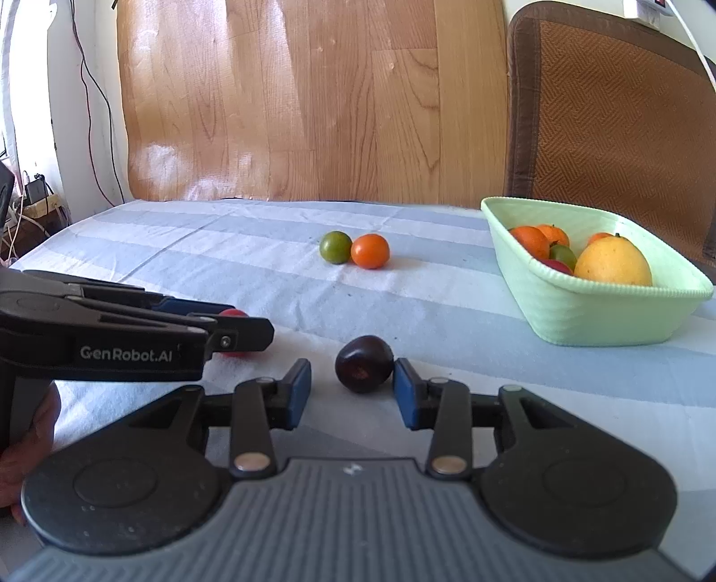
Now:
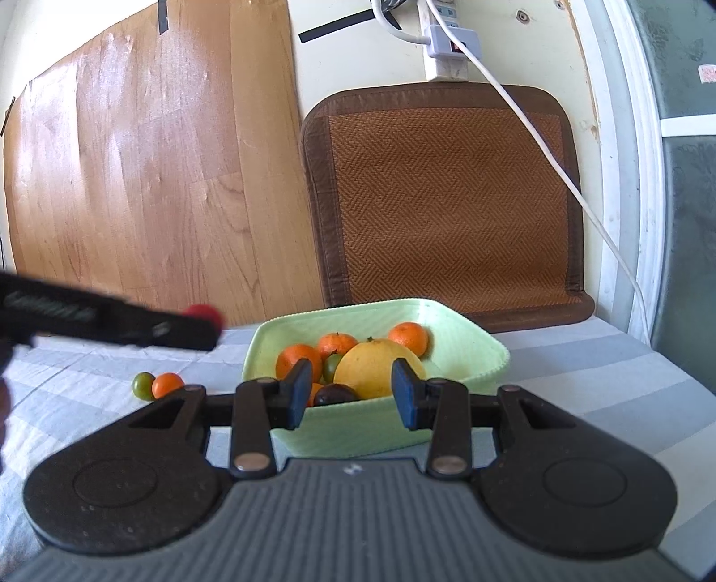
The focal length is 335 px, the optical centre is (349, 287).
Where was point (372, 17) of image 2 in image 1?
out of view
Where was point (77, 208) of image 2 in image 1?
[218, 68]
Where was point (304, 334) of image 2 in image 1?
[514, 219]
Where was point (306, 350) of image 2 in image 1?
[539, 233]
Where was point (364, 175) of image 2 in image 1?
[566, 84]
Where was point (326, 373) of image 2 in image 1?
[552, 261]
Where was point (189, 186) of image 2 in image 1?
[371, 53]
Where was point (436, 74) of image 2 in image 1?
[637, 15]
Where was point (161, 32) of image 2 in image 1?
out of view
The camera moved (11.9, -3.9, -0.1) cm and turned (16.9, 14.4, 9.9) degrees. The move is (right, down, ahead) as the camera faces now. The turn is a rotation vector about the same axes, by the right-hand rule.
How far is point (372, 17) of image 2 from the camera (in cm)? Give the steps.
Match in image 1: out of view, so can't triangulate
Estimated depth ≈ 35.4 cm
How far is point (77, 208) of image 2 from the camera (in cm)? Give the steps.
Match in image 1: (218, 68)
Lens distortion: too large to triangulate
Estimated depth ≈ 45.4 cm
